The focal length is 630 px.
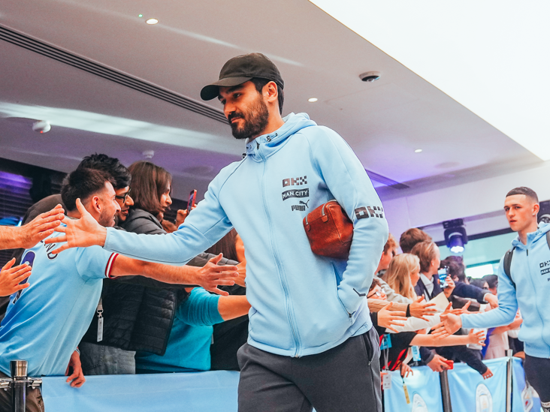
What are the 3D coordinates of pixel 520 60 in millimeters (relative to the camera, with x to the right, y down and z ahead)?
(2466, -1465, 6326)

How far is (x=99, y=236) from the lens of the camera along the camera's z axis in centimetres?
190

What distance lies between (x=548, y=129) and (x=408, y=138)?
76.8 inches

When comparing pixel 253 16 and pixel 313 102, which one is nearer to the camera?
pixel 253 16

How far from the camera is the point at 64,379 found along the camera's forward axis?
232cm

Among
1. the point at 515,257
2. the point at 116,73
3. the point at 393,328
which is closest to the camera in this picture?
the point at 393,328

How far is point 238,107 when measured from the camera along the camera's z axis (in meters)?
2.06

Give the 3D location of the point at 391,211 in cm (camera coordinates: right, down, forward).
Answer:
(187, 8, 1007)

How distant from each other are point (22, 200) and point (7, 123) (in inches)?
75.1

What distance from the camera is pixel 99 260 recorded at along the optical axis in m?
2.29

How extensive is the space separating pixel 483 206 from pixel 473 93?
274cm

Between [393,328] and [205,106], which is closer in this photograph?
[393,328]

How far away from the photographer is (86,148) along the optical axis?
288 inches

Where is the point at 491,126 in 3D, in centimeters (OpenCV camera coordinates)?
(252, -93, 733)

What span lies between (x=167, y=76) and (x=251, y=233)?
403 cm

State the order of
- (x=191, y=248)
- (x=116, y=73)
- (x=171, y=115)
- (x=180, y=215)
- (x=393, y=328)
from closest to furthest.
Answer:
(x=191, y=248)
(x=393, y=328)
(x=180, y=215)
(x=116, y=73)
(x=171, y=115)

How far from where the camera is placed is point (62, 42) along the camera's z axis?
197 inches

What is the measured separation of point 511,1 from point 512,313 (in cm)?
264

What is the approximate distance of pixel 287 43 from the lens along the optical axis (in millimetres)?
5180

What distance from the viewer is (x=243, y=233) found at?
198 cm

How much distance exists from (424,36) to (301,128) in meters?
4.03

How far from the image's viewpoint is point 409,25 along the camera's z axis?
5.47m

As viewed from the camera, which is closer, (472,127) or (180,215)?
(180,215)
